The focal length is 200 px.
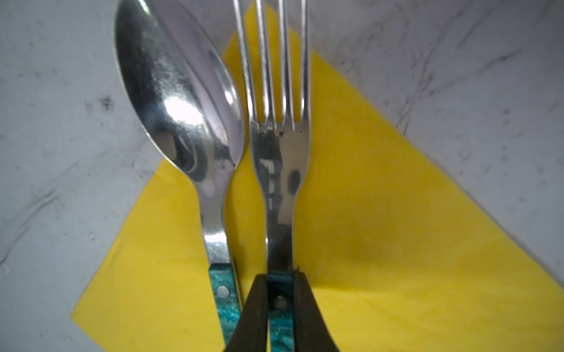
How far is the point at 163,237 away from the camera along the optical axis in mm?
103

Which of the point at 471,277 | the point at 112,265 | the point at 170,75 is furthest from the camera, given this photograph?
the point at 112,265

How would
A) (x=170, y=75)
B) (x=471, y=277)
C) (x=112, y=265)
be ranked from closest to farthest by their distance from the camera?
(x=170, y=75)
(x=471, y=277)
(x=112, y=265)

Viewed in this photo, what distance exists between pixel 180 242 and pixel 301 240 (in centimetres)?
6.2

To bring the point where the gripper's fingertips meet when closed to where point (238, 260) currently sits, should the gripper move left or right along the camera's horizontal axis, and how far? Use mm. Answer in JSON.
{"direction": "left", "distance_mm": 19}

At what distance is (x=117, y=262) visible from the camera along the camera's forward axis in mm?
112

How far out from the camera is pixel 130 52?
0.061 metres

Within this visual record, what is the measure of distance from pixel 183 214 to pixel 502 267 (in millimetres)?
148

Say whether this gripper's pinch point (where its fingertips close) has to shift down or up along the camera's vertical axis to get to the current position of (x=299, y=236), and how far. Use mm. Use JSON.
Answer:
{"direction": "up", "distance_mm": 21}

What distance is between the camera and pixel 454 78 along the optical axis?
0.073m

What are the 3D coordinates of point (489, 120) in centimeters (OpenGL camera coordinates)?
(8.0, 1.8, -7.5)

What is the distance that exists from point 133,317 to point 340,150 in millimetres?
150

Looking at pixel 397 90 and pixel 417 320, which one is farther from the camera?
pixel 417 320

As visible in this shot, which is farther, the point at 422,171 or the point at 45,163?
the point at 45,163

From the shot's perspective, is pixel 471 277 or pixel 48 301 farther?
pixel 48 301

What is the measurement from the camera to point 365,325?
0.102 metres

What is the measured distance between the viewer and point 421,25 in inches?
2.77

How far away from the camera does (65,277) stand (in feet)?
0.402

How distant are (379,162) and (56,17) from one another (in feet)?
0.487

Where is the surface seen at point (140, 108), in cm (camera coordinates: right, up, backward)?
(-4.7, 1.9, -6.7)

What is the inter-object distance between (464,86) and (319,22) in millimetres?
58

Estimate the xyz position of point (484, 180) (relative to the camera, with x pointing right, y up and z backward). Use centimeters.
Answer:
(8.4, -0.4, -8.1)

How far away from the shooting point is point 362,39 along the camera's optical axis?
0.241 ft

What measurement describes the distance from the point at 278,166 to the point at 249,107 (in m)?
0.024

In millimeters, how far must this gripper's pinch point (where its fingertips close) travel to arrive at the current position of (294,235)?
23

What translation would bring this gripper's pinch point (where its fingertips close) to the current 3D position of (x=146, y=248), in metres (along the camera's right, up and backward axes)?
(-0.070, 0.011, -0.012)

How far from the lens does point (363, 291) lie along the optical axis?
0.098 meters
